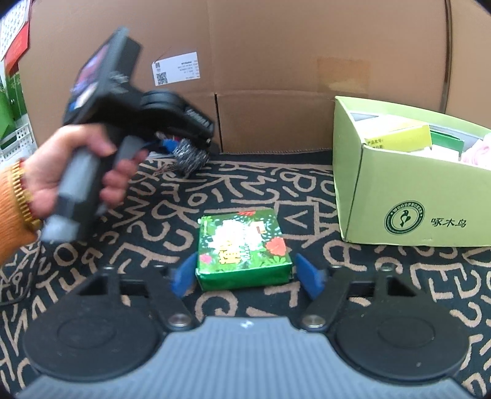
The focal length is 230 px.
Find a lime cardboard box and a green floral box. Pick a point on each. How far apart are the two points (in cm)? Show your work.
Lime cardboard box: pixel (408, 196), depth ≈ 13.5 cm
Green floral box: pixel (242, 249), depth ≈ 14.0 cm
Difference across the image ≈ 12.2 cm
Depth difference = 14.0 − 13.5 = 0.5 cm
Total distance = √(difference across the image² + depth difference²) = √(12.2² + 0.5²) = 12.2 cm
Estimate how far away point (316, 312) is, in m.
0.063
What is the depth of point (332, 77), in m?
0.232
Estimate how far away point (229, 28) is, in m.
0.217
